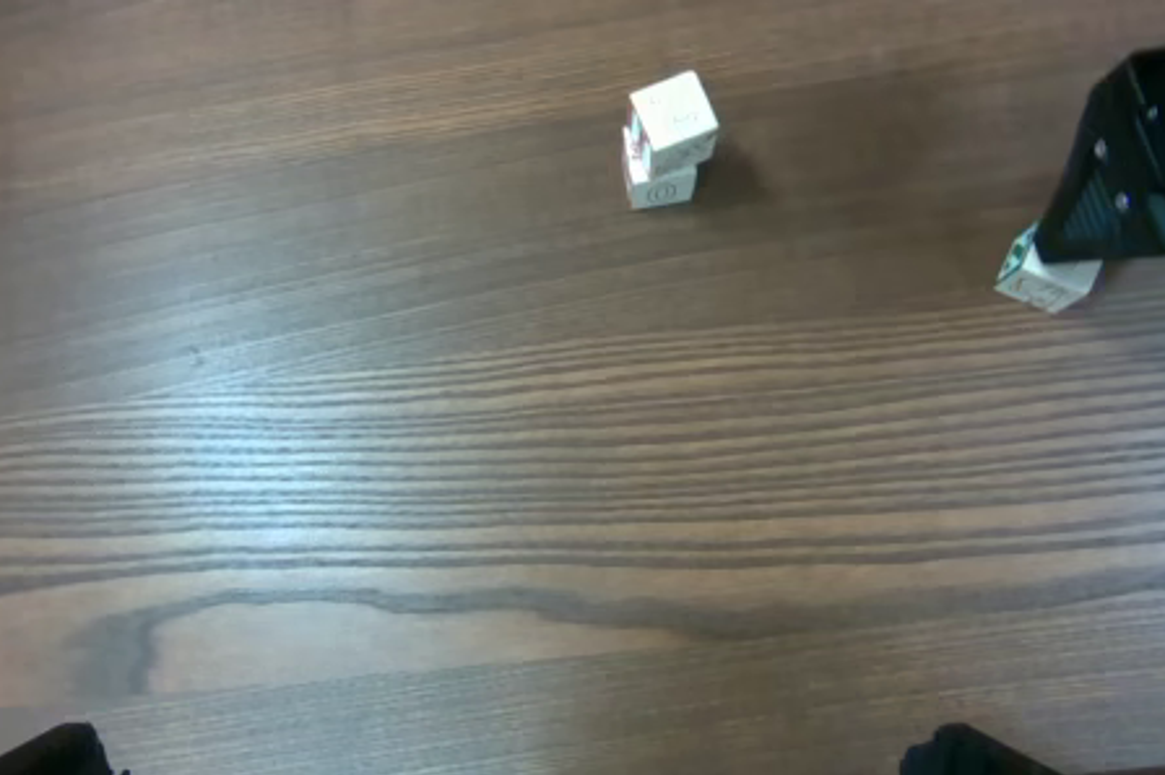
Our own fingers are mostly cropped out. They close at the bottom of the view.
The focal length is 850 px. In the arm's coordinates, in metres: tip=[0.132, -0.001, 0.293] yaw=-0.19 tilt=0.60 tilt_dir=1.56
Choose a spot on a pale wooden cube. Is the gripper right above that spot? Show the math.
Pale wooden cube: pixel (654, 193)
Going straight down, the gripper lands at: (597, 630)
Offset right in the picture: about 0.027 m
Offset up in the picture: about 0.207 m
Picture right, in the arm's axes = (cos(yaw), sin(yaw)) = (cos(-0.19), sin(-0.19)) = (0.982, -0.189)
Picture up, in the arm's axes = (-sin(yaw), cos(yaw)) = (0.189, 0.982)
Move = offset right * picture right + offset up * picture up = 0.027 * (0.982, -0.189) + 0.207 * (0.189, 0.982) = (0.066, 0.198) m
Target = tip + move = (0.132, -0.001) + (0.066, 0.198) = (0.198, 0.197) m
Distance to move = sqrt(0.066^2 + 0.198^2) = 0.209 m
Lined up (within 0.02 m)? 0.209 >= 0.02, so no
